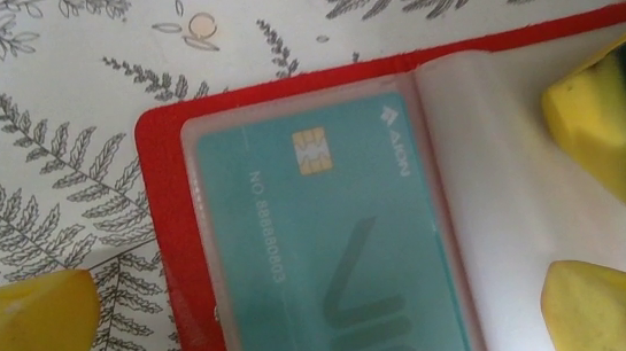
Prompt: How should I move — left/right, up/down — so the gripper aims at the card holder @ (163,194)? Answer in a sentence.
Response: It needs 3.9 centimeters to the left and 0.7 centimeters up.

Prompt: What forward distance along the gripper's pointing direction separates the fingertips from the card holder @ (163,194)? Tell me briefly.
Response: Around 2.4 centimeters to go.

